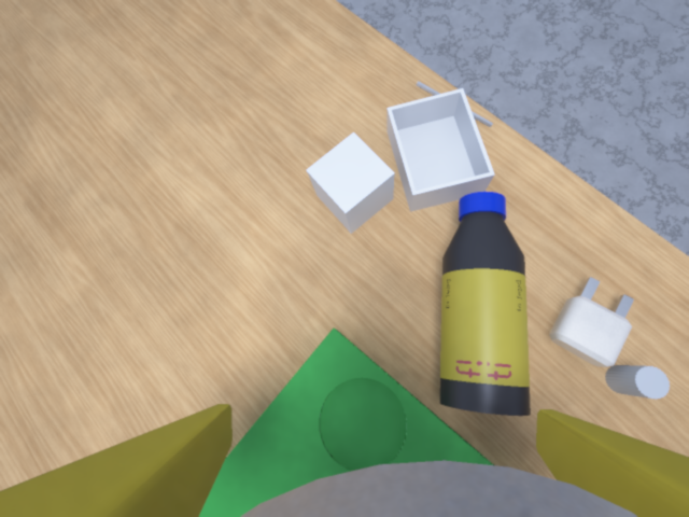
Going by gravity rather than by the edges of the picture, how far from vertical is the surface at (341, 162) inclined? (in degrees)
90

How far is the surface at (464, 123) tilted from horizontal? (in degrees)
90

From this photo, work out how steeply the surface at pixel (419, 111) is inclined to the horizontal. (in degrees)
90

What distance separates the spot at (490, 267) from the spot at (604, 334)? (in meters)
0.086

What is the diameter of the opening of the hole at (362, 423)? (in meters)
0.054

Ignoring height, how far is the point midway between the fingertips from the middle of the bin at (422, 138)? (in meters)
0.175

